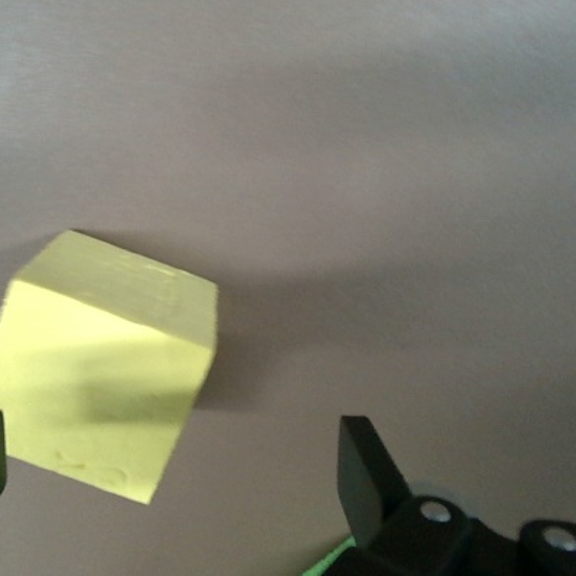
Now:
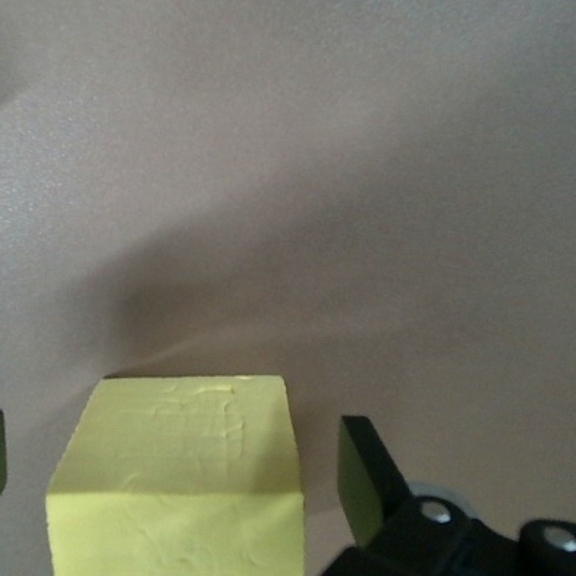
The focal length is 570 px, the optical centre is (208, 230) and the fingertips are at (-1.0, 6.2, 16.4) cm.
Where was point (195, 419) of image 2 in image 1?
[141, 282]
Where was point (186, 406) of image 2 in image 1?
[136, 272]
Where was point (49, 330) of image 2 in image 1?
[41, 171]
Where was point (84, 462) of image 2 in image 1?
[47, 272]
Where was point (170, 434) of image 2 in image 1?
[119, 282]
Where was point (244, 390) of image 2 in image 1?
[184, 280]
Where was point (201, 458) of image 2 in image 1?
[141, 305]
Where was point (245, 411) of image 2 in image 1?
[181, 292]
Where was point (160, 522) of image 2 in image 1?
[96, 334]
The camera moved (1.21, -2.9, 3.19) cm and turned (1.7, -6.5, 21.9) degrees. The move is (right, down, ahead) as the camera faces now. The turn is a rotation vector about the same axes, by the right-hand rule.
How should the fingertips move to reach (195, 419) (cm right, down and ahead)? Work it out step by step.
Match in image 1: (141, 282)
Lens distortion: small
Corrected for the turn = (141, 282) rotated by (-1.7, 6.5, -21.9) degrees = (232, 307)
Shift in y = 307 - 419 = -112 px
Pixels from centre = 307 - 230 = 77 px
Depth = (focal length · move down - pixels from centre · move ahead) / shift = (570 · (-2.9) - 77 · 3.19) / (-112) = (-1653 - 245.63) / (-112) = -1898.63 / (-112) = 17.0 cm
Right of the camera = (x - centre x) · depth / focal length = (195 - 208) · 17.0 / 570 = -0.4 cm
Down from the camera = (y - centre y) · depth / focal length = (419 - 230) · 17.0 / 570 = 5.6 cm
Offset = (right, down, depth) - fingertips = (-0.4, 5.6, 17.0) - (-1.0, 6.2, 16.4) = (0.6, -0.6, 0.6) cm
Between the fingers? maybe
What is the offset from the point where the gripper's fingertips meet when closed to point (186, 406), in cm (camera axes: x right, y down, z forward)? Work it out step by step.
Match in image 1: (136, 272)
Lens distortion: small
Corrected for the turn = (136, 272) rotated by (-1.7, 6.5, -21.9) degrees = (223, 300)
Shift in y = 300 - 406 = -106 px
Pixels from centre = 300 - 230 = 70 px
Depth = (focal length · move down - pixels from centre · move ahead) / shift = (570 · (-2.9) - 70 · 3.19) / (-106) = (-1653 - 223.3) / (-106) = -1876.3 / (-106) = 17.7 cm
Right of the camera = (x - centre x) · depth / focal length = (186 - 208) · 17.7 / 570 = -0.7 cm
Down from the camera = (y - centre y) · depth / focal length = (406 - 230) · 17.7 / 570 = 5.5 cm
Offset = (right, down, depth) - fingertips = (-0.7, 5.5, 17.7) - (-1.0, 6.2, 16.4) = (0.3, -0.7, 1.3) cm
Between the fingers? maybe
